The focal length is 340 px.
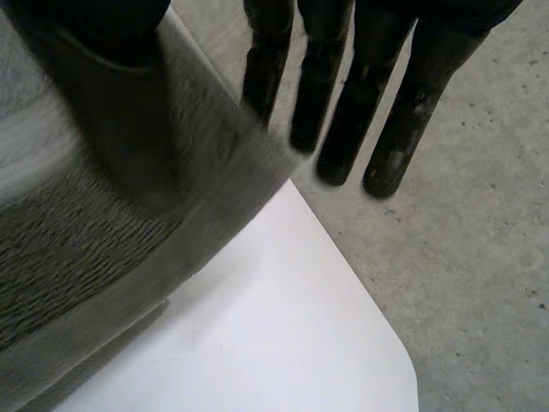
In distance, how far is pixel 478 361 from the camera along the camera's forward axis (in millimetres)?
538

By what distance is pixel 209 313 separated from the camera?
248mm

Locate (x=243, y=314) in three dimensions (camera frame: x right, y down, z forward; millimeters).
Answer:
(-23, 91, 277)

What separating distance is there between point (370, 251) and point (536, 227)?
0.235 meters

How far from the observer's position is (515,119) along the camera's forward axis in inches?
18.09

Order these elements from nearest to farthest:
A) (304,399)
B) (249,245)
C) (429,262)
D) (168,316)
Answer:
(168,316)
(304,399)
(249,245)
(429,262)

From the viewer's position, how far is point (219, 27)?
58.4cm

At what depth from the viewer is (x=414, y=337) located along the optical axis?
0.566m

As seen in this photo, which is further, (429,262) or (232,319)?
(429,262)

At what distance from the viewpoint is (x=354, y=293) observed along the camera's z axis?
0.519m

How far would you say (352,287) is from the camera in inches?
20.60

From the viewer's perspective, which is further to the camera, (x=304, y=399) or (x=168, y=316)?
(x=304, y=399)

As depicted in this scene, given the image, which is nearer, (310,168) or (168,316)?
(168,316)

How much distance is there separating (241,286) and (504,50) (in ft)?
1.525

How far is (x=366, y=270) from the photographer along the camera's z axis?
1.881ft

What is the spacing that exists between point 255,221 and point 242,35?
1.172 feet

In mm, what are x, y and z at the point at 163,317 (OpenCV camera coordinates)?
(-69, 73, 215)

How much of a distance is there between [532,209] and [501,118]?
5.35 inches

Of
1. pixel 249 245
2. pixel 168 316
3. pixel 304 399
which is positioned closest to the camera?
pixel 168 316

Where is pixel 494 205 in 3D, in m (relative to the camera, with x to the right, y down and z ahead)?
(0.325, 0.003, 0.488)

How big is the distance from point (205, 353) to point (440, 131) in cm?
44.9

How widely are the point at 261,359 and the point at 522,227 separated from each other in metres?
0.438

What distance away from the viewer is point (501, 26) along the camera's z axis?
0.446 m
